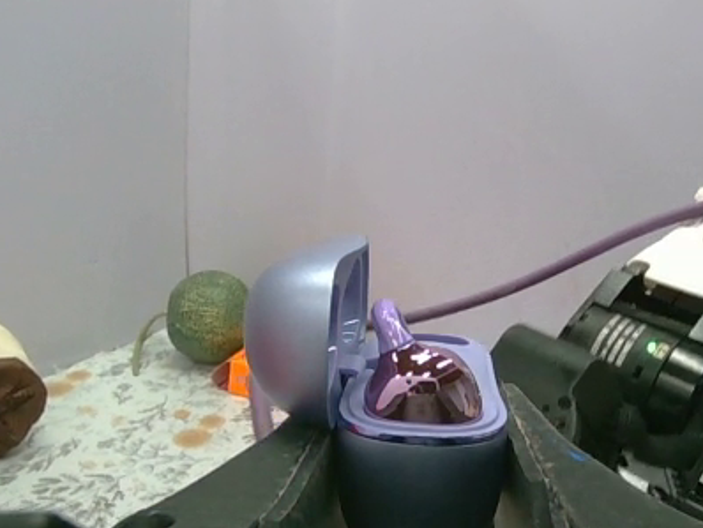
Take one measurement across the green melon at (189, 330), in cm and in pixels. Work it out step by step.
True size: about 10.5 cm
Edges: (184, 280), (193, 361)
Apparent size = sqrt((193 - 184)^2 + (361 - 280)^2) = 81 px
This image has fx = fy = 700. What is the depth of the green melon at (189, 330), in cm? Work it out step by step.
Depth = focal length * true size / apparent size = 700 * 10.5 / 81 = 90.7 cm
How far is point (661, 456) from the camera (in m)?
0.276
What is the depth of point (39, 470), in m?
0.674
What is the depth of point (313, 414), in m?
0.105
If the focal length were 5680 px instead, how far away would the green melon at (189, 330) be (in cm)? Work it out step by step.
Depth = focal length * true size / apparent size = 5680 * 10.5 / 81 = 736.3 cm
